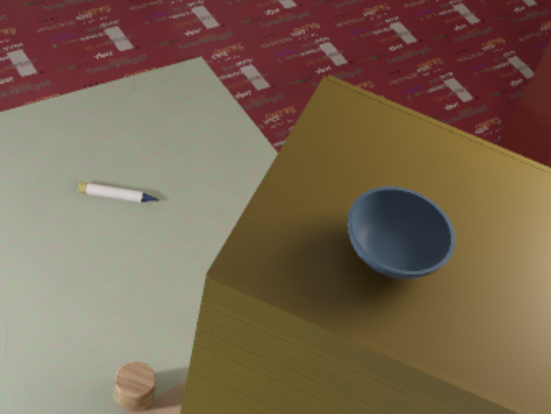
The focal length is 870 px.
Input: distance camera the bowl near (400, 232)
A) 124.3 cm
B) 235.3 cm
C) 65.7 cm
Output: C) 65.7 cm
Input: camera to the point at (200, 401) distance pls
A) 23.2 cm
B) 41.2 cm
C) 73.4 cm
Output: C) 73.4 cm
Input: Say the depth of the cylinder near (135, 386).
A) 173.0 cm
B) 424.1 cm
C) 270.9 cm
D) 110.5 cm
Output: D) 110.5 cm
Input: Which is further off, the point at (369, 84) or the marker near (115, 193)?
A) the point at (369, 84)
B) the marker near (115, 193)
Output: A) the point at (369, 84)
Input: Depth reading at the point at (515, 214)?
A) 132.2 cm
B) 69.5 cm
Output: B) 69.5 cm
Input: Straight-line distance, the point at (453, 132) to the marker near (115, 193)?
A) 70.7 cm
B) 113.3 cm
Output: A) 70.7 cm
Input: What's the length of the vector from the bowl near (400, 232) to the cylinder near (135, 386)?
A) 111.9 cm
B) 56.2 cm
C) 157.8 cm
D) 79.3 cm
Output: B) 56.2 cm
Input: Which sits in front relative to the camera, the point at (453, 132) or the point at (392, 63)?
A) the point at (453, 132)
B) the point at (392, 63)
Output: A) the point at (453, 132)
